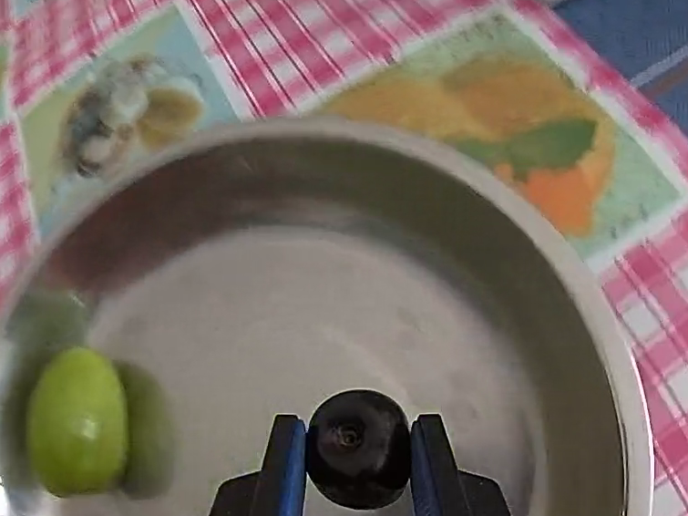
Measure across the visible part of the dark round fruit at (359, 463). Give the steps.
Actual span ~ 2.7 cm
Edge pixels: (359, 389), (359, 510)
Apparent span = 510 - 389 = 121 px
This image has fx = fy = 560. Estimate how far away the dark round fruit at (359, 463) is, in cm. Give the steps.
Depth = focal length * actual span / apparent span = 560 * 2.7 / 121 = 12.5 cm
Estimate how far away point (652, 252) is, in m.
0.167
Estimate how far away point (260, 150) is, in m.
0.187
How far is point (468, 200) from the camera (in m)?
0.159
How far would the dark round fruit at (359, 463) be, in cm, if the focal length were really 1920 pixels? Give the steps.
Depth = focal length * actual span / apparent span = 1920 * 2.7 / 121 = 42.8 cm
